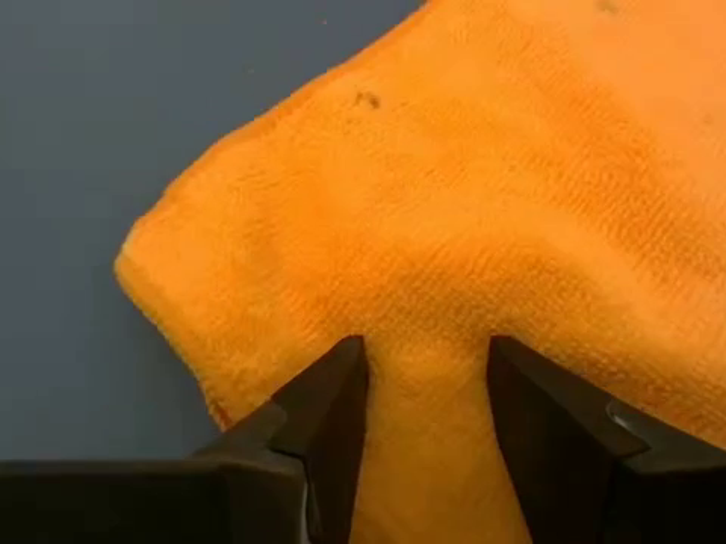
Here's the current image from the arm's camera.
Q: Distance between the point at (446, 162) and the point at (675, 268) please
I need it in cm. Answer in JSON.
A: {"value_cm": 5.6}
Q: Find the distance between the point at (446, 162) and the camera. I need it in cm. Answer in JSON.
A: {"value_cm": 11.8}
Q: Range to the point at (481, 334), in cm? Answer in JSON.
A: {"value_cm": 10.7}
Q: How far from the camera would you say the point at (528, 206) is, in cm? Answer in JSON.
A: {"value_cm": 11.1}
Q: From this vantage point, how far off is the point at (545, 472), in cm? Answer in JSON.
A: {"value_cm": 7.6}
